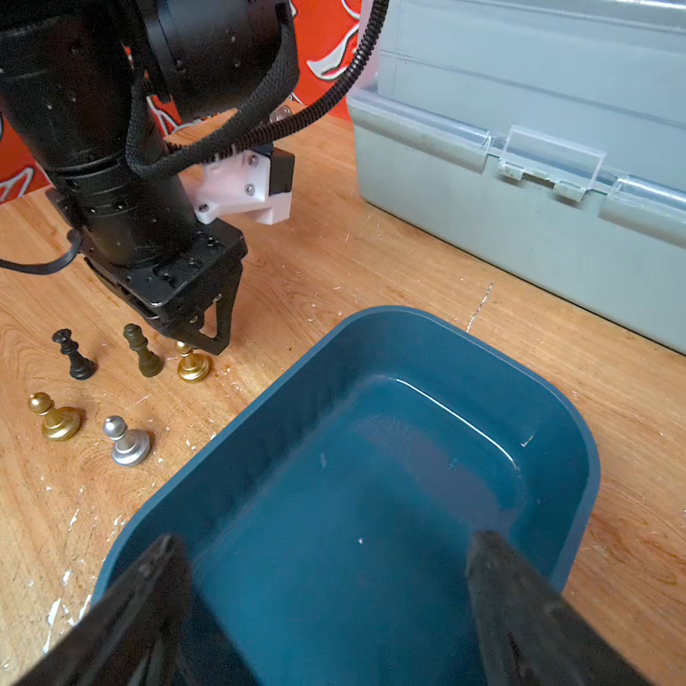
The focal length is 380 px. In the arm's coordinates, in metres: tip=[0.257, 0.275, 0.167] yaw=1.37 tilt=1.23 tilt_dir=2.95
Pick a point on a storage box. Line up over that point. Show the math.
Storage box: pixel (645, 151)
Spot straight below the gripper: (332, 646)
Error right in the image ≈ 0.218 m
Error up in the image ≈ 0.243 m
Image right, in the arm's axes = (cos(yaw), sin(yaw)) = (cos(1.37), sin(1.37)) = (0.199, 0.980)
Image up, in the arm's axes = (-sin(yaw), cos(yaw)) = (-0.980, 0.199)
Move = error right * image right + error up * image up = 0.218 * (0.199, 0.980) + 0.243 * (-0.980, 0.199) = (-0.195, 0.262) m
New position = tip + move = (0.257, 0.275) + (-0.195, 0.262) = (0.062, 0.537) m
Length of the move = sqrt((-0.195)^2 + 0.262^2) = 0.327 m
Lined up to begin with (within 0.02 m)? 0.327 >= 0.02, so no
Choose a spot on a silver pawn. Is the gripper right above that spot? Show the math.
Silver pawn: pixel (131, 439)
Spot straight below the gripper: (332, 646)
Error right in the image ≈ -0.142 m
Error up in the image ≈ 0.107 m
Image right, in the arm's axes = (cos(yaw), sin(yaw)) = (cos(1.37), sin(1.37)) = (0.199, 0.980)
Image up, in the arm's axes = (-sin(yaw), cos(yaw)) = (-0.980, 0.199)
Move = error right * image right + error up * image up = -0.142 * (0.199, 0.980) + 0.107 * (-0.980, 0.199) = (-0.133, -0.118) m
New position = tip + move = (0.257, 0.275) + (-0.133, -0.118) = (0.124, 0.157) m
Length of the move = sqrt((-0.133)^2 + (-0.118)^2) = 0.178 m
Lined up (within 0.02 m)? 0.178 >= 0.02, so no
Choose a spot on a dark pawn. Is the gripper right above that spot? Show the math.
Dark pawn: pixel (82, 367)
Spot straight below the gripper: (332, 646)
Error right in the image ≈ -0.207 m
Error up in the image ≈ 0.168 m
Image right, in the arm's axes = (cos(yaw), sin(yaw)) = (cos(1.37), sin(1.37)) = (0.199, 0.980)
Image up, in the arm's axes = (-sin(yaw), cos(yaw)) = (-0.980, 0.199)
Move = error right * image right + error up * image up = -0.207 * (0.199, 0.980) + 0.168 * (-0.980, 0.199) = (-0.206, -0.169) m
New position = tip + move = (0.257, 0.275) + (-0.206, -0.169) = (0.051, 0.106) m
Length of the move = sqrt((-0.206)^2 + (-0.169)^2) = 0.266 m
Lined up (within 0.02 m)? 0.266 >= 0.02, so no
